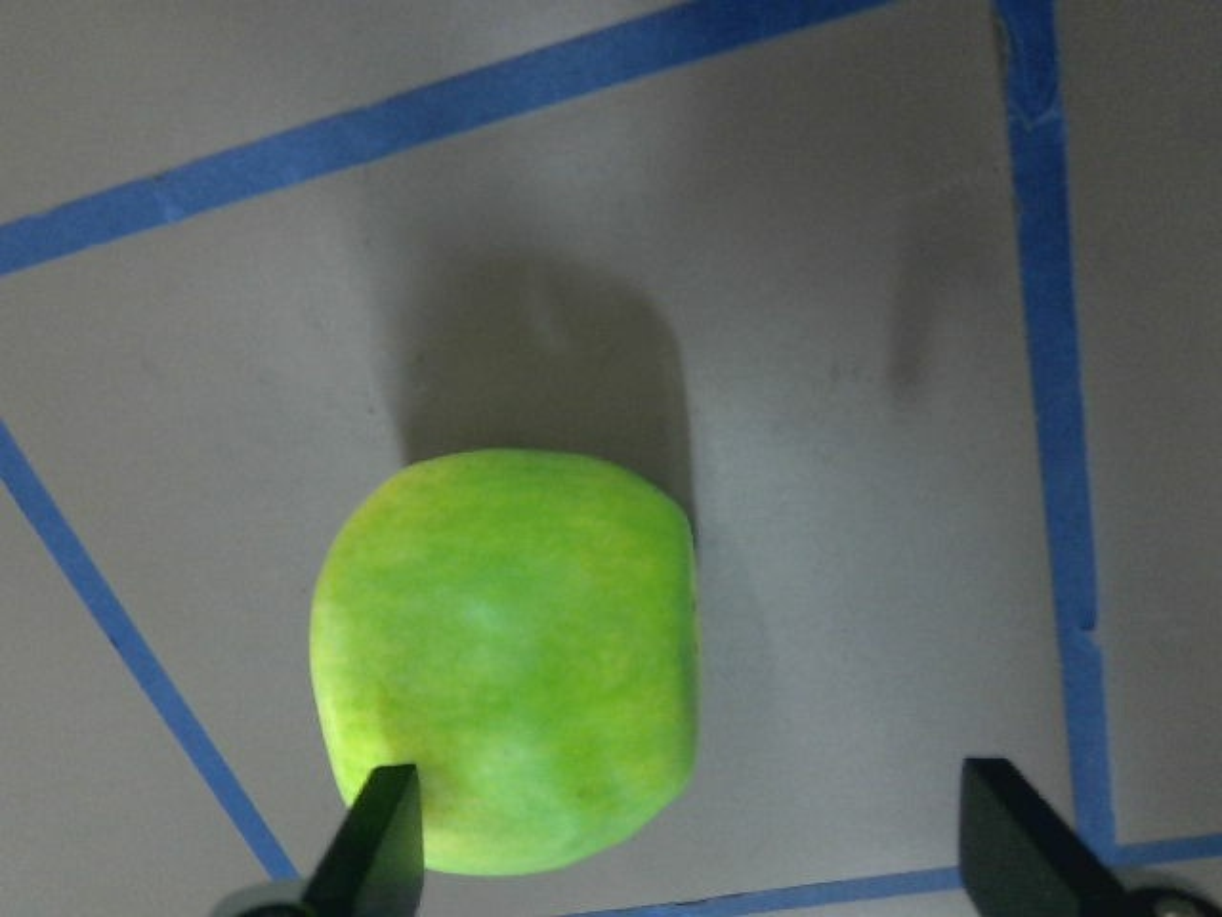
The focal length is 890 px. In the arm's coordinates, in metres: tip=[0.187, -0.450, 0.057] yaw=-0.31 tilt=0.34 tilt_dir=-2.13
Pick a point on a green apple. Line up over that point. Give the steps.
Green apple: at (503, 625)
Where the gripper would land: (686, 718)
Gap right in the image ≈ -0.033 m
Gap up in the image ≈ 0.026 m
Image right, in the arm's axes = (cos(yaw), sin(yaw)) = (cos(-0.31), sin(-0.31)) = (0.952, -0.305)
Image up, in the arm's axes = (-sin(yaw), cos(yaw)) = (0.305, 0.952)
Move = gap right × image right + gap up × image up = -0.033 × (0.952, -0.305) + 0.026 × (0.305, 0.952) = (-0.023, 0.035) m
Goal = tip + move = (0.187, -0.450) + (-0.023, 0.035) = (0.164, -0.415) m
Length of the move = √((-0.023)² + 0.035²) = 0.042 m
Lined up before the move (within 0.02 m)? 0.042 ≥ 0.02, so no
